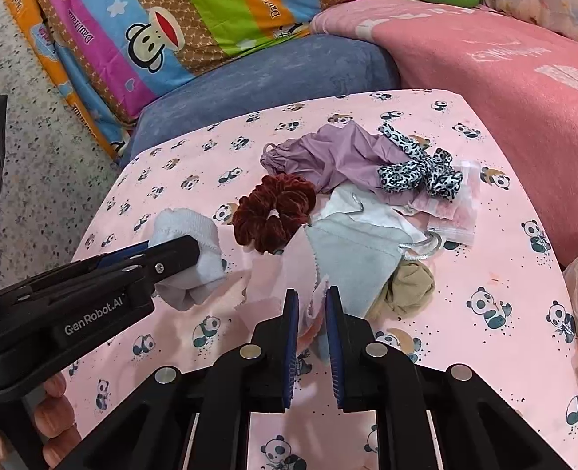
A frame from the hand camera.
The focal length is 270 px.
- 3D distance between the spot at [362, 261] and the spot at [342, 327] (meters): 0.067
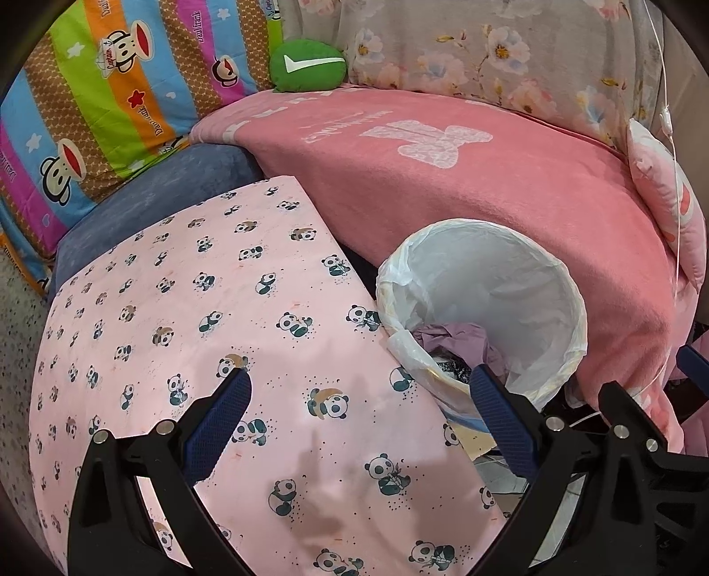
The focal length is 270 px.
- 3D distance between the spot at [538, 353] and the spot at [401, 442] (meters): 0.249
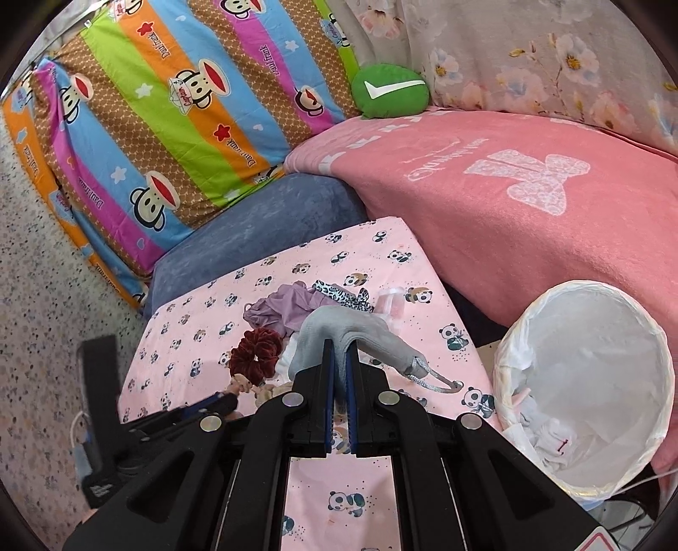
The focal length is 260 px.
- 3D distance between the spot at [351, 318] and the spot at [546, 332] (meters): 0.301
